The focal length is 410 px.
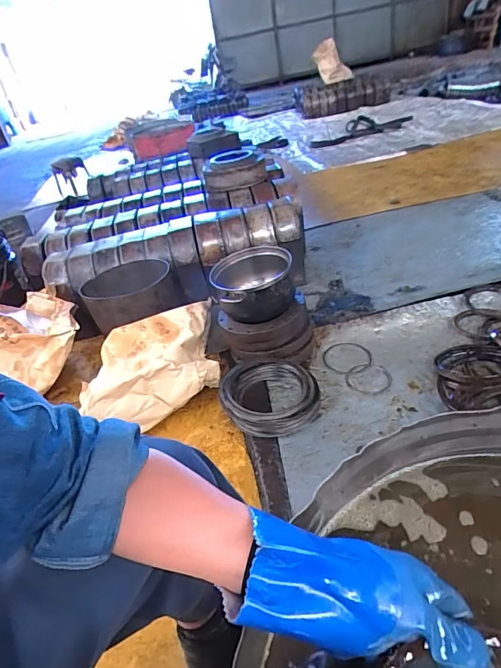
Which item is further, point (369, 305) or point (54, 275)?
point (54, 275)

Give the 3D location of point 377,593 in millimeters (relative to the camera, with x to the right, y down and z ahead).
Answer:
(91, 186, 292)

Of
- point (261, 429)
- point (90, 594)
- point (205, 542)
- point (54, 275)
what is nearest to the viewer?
point (205, 542)

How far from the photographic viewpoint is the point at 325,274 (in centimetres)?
153.8

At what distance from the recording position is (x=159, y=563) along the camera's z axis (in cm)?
32.1

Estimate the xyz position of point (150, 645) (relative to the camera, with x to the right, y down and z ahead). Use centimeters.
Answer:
(-16.3, 50.8, 66.6)

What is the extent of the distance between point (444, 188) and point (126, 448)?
2.469 metres

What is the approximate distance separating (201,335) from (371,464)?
75.5cm

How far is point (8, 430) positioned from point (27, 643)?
0.220 m

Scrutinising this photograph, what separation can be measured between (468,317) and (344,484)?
2.913 feet

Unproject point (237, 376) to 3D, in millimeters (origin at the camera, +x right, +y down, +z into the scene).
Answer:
(-32, 104, 991)

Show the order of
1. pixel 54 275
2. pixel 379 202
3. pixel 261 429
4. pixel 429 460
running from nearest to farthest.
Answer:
pixel 429 460
pixel 261 429
pixel 54 275
pixel 379 202

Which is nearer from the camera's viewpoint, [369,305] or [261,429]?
[261,429]

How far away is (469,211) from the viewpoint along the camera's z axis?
1873 mm

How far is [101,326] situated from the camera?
127.4 cm

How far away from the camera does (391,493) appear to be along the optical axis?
19.16 inches

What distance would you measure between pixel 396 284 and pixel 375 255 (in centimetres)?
22.2

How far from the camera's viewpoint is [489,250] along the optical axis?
5.151 feet

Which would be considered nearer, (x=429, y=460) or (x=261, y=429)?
(x=429, y=460)

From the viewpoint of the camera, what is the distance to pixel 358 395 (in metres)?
0.985

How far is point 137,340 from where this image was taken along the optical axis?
3.493 ft

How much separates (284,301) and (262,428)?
320mm

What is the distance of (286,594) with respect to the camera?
0.936ft
